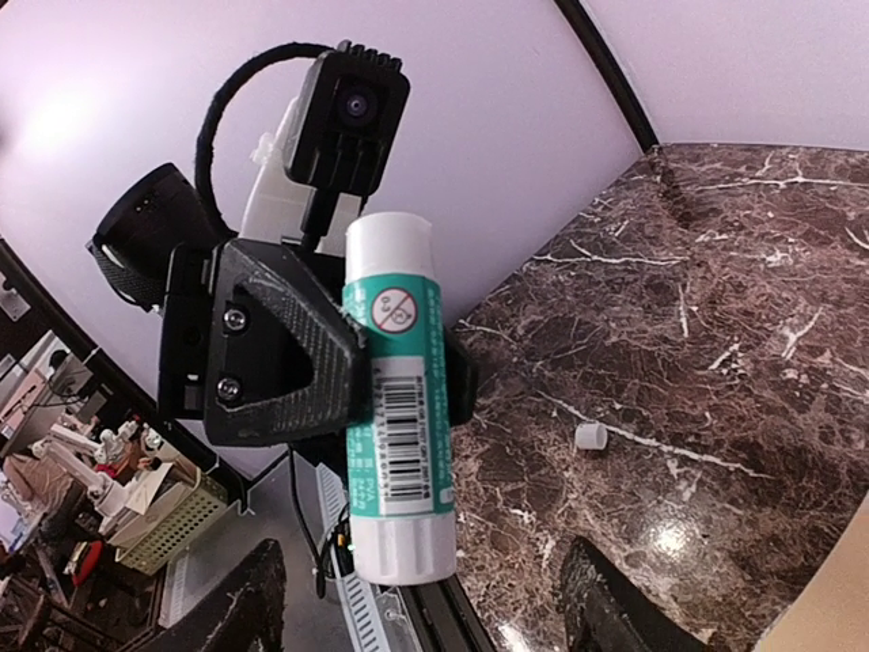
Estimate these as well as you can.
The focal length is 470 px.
the small white cap at x=387, y=243 along-axis offset from the gripper tips:
40 mm.
wrist cam up-down from the tool axis to the glue stick at x=399, y=465:
Up: 24 mm.
approach-axis distance from the fingertips to the glue stick at x=399, y=465:
7 mm.
claw alignment to the small white cap at x=387, y=243:
Left: 8 mm, up: 59 mm.
